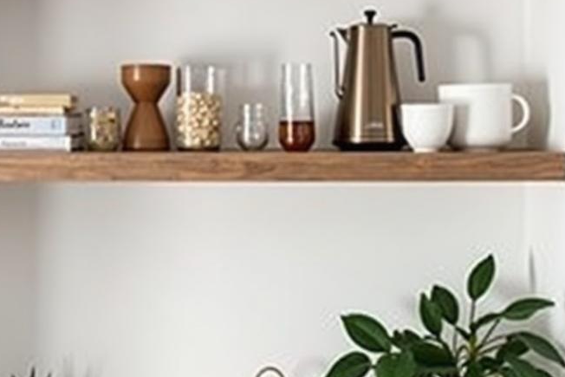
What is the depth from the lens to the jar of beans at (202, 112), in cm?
244.5
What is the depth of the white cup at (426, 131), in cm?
238.1
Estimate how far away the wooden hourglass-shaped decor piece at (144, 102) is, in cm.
247.7
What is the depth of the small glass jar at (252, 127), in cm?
246.1
